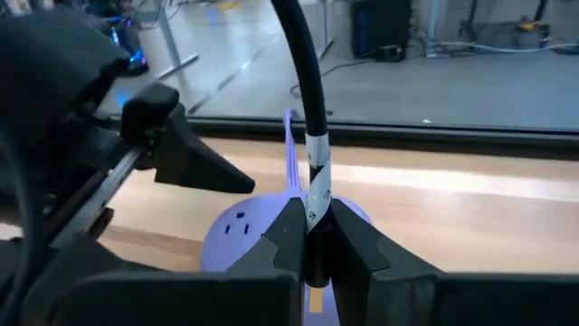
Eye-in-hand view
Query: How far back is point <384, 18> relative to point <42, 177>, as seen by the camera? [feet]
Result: by 7.9 feet
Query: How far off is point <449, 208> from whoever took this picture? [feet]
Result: 0.7 feet.
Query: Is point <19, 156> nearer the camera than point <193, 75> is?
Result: Yes.
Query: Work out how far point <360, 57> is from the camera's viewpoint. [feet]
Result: I'd say 9.0 feet.
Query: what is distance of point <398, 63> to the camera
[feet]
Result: I'd estimate 8.3 feet.
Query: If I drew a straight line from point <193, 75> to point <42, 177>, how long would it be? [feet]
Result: Close to 9.4 feet.
